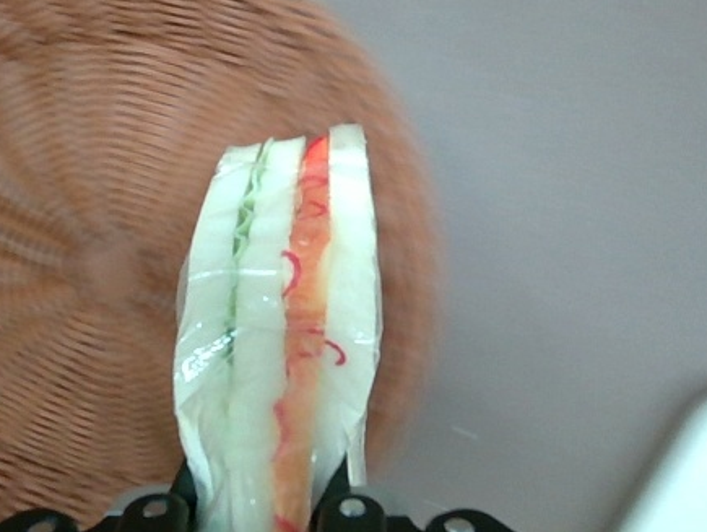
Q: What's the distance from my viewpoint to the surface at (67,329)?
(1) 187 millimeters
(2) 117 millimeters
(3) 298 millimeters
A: 3
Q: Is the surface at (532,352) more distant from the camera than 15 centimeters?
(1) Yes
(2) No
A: 1
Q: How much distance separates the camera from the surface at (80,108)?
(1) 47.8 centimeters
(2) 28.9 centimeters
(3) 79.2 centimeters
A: 2
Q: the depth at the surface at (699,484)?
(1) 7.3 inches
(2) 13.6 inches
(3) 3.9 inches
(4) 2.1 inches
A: 2
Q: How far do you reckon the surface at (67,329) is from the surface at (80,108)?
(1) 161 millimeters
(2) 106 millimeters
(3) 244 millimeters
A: 2
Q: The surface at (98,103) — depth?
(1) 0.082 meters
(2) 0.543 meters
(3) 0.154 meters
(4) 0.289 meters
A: 4
